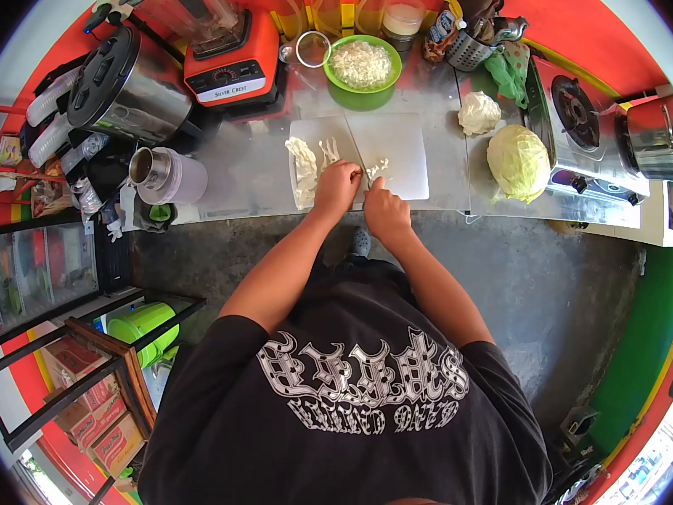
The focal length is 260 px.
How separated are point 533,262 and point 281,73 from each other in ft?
5.523

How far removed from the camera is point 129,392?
70.9 centimetres

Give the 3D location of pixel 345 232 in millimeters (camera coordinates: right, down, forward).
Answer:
(45, -107, 1349)

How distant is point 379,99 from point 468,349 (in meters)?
0.598

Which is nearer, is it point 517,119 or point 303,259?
point 303,259

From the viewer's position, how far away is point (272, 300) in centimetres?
33.2

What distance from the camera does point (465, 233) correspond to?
1314mm

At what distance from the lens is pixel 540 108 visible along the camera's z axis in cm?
42.8

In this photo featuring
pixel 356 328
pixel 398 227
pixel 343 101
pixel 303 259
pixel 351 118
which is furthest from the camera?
pixel 343 101

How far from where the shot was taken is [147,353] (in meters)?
1.064

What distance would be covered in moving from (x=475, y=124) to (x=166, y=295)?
1.846 m

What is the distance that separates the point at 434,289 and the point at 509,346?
1.544 meters

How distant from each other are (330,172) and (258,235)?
100.4 centimetres

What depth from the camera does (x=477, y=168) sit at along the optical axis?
56.3 centimetres

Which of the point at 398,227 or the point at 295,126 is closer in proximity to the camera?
the point at 398,227

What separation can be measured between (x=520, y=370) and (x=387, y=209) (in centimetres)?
185.4

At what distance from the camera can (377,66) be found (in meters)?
0.454

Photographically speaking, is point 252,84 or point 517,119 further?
point 517,119

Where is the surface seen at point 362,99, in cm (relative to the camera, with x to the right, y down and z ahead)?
(6.5, -39.4, 57.8)

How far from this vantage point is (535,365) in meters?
1.373

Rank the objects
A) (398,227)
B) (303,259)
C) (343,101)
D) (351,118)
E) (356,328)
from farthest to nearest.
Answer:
(343,101) → (351,118) → (398,227) → (303,259) → (356,328)

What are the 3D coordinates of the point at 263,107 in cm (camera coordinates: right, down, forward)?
(-18.4, -36.2, 55.3)

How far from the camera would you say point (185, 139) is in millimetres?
567
